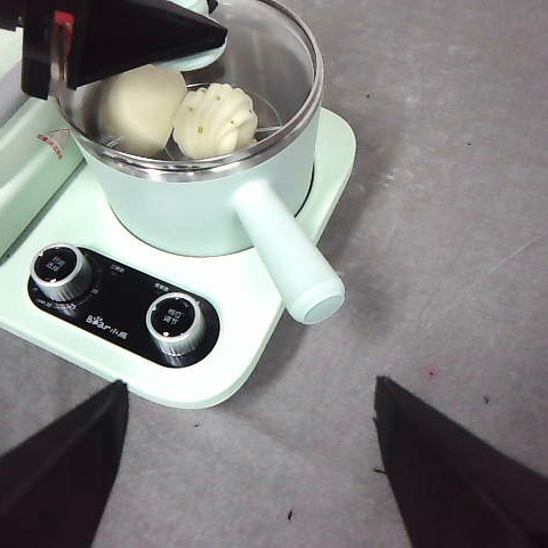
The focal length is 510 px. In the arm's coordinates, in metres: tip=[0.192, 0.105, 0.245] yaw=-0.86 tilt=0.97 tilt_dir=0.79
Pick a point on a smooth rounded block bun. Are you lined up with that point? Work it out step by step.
Smooth rounded block bun: pixel (140, 105)
Going straight down, the gripper lands at: (289, 532)
Error right in the picture ~ -0.080 m
Error up in the picture ~ 0.224 m
Picture right, in the arm's axes = (cos(yaw), sin(yaw)) = (cos(-0.86), sin(-0.86)) = (0.652, -0.758)
Picture up, in the arm's axes = (-sin(yaw), cos(yaw)) = (0.758, 0.652)
Move = error right * picture right + error up * picture up = -0.080 * (0.652, -0.758) + 0.224 * (0.758, 0.652) = (0.118, 0.207) m
Goal = tip + move = (0.192, 0.105) + (0.118, 0.207) = (0.310, 0.312) m
Distance to move = sqrt(0.118**2 + 0.207**2) = 0.238 m
Lined up (within 0.02 m)? 0.238 >= 0.02, so no
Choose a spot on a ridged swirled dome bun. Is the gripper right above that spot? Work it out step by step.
Ridged swirled dome bun: pixel (215, 120)
Going straight down, the gripper lands at: (289, 532)
Error right in the picture ~ -0.034 m
Error up in the picture ~ 0.214 m
Picture right, in the arm's axes = (cos(yaw), sin(yaw)) = (cos(-0.86), sin(-0.86)) = (0.652, -0.758)
Picture up, in the arm's axes = (-sin(yaw), cos(yaw)) = (0.758, 0.652)
Move = error right * picture right + error up * picture up = -0.034 * (0.652, -0.758) + 0.214 * (0.758, 0.652) = (0.140, 0.165) m
Goal = tip + move = (0.192, 0.105) + (0.140, 0.165) = (0.332, 0.270) m
Distance to move = sqrt(0.140**2 + 0.165**2) = 0.216 m
Lined up (within 0.02 m)? 0.216 >= 0.02, so no
